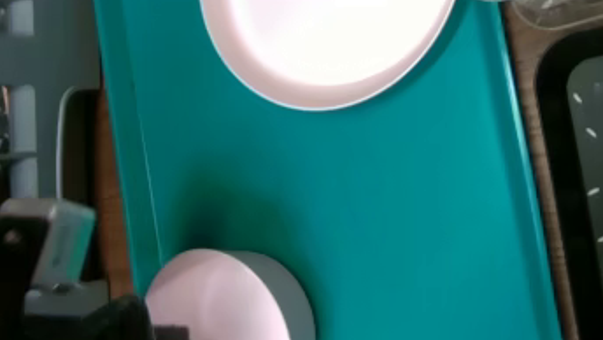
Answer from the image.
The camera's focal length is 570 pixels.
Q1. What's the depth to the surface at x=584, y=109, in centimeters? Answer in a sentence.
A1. The camera is separated from the surface at x=584, y=109 by 28.2 cm.

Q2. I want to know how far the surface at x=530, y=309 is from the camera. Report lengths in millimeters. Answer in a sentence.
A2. In this image, the depth of the surface at x=530, y=309 is roughly 307 mm.

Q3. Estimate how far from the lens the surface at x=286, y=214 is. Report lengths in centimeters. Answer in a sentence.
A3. The depth of the surface at x=286, y=214 is 39.2 cm.

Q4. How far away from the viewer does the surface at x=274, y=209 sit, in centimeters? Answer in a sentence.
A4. The surface at x=274, y=209 appears at a camera distance of 39.7 cm.

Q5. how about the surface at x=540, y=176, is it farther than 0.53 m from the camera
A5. No.

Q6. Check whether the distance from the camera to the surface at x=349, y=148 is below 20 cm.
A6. No.

